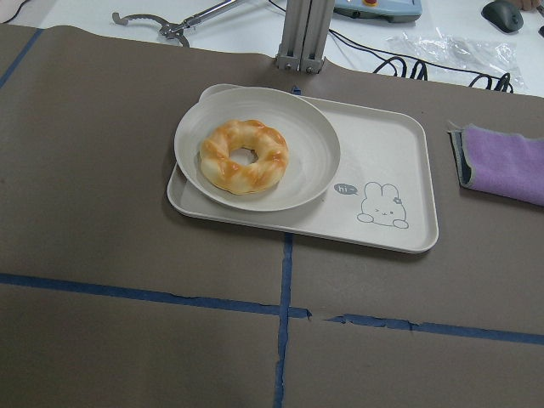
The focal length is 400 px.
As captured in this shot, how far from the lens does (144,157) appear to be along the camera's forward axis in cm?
47.4

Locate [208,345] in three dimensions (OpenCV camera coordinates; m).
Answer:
(-0.058, 0.126, 0.358)

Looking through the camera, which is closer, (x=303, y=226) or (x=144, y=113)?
(x=303, y=226)

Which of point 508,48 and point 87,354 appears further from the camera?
point 508,48

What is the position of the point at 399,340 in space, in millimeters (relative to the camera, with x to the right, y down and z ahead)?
(121, 129, 379)

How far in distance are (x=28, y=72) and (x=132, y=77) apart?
138 millimetres

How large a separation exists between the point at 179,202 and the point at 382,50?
0.625 m

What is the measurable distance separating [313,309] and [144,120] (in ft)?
1.047

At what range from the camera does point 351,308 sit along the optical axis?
392 millimetres

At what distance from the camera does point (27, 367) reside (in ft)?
1.086

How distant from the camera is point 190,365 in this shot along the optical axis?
0.346 m

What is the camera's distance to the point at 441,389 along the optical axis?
35.7 cm

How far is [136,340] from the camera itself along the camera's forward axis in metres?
0.353

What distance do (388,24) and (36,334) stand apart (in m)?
0.911

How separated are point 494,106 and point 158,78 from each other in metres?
0.504

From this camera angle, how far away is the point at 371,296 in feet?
1.319

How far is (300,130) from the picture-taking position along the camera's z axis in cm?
51.5

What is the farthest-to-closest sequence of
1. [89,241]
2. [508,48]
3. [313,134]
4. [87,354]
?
[508,48], [313,134], [89,241], [87,354]

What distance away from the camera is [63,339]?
34.7 centimetres

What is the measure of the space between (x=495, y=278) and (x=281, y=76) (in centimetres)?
39.2

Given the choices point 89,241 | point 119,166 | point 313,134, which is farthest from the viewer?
point 313,134

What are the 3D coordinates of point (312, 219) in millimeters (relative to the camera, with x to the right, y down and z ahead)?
(45, 15, 445)
